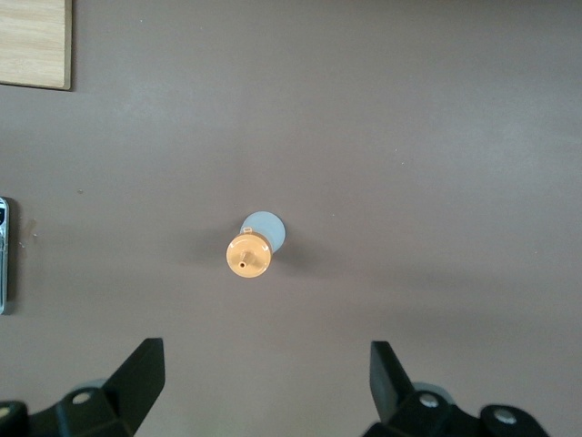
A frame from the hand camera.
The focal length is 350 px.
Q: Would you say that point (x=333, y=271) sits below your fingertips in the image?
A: No.
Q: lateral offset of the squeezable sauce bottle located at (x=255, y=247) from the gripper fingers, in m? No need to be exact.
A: 0.03 metres left, roughly.
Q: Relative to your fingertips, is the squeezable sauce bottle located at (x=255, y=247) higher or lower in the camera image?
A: The squeezable sauce bottle located at (x=255, y=247) is higher in the camera image.
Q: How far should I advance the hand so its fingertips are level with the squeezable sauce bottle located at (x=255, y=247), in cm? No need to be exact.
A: Around 25 centimetres forward.
